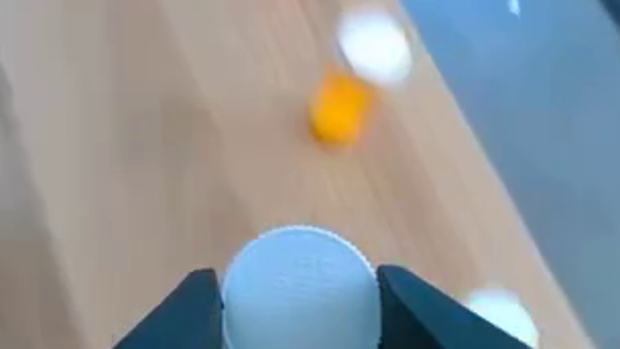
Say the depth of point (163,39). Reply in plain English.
From the viewpoint of this photo, point (163,39) is 11.6 in away.
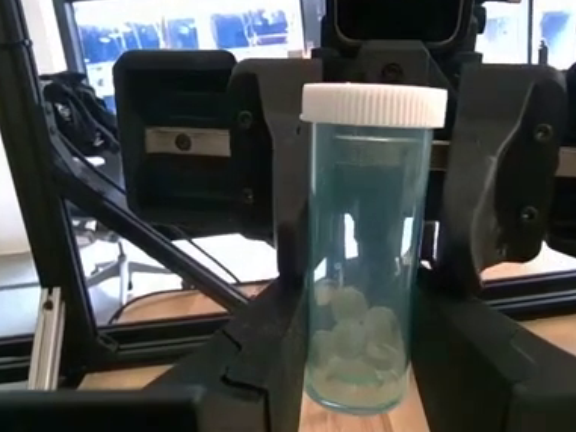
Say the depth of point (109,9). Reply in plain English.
From the viewpoint of this photo, point (109,9) is 128.4 in away.
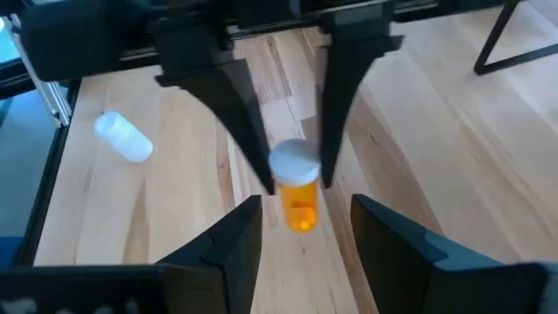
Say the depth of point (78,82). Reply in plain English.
From the viewpoint of this photo, point (78,82) is 17.6 in away.
